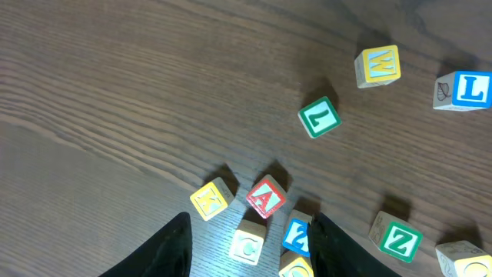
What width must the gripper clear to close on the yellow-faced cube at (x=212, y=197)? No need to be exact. About 4 cm across.
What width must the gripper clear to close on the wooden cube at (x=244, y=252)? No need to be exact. About 3 cm across.
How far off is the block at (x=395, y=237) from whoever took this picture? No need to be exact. The camera is 22 cm from the block at (x=395, y=237).
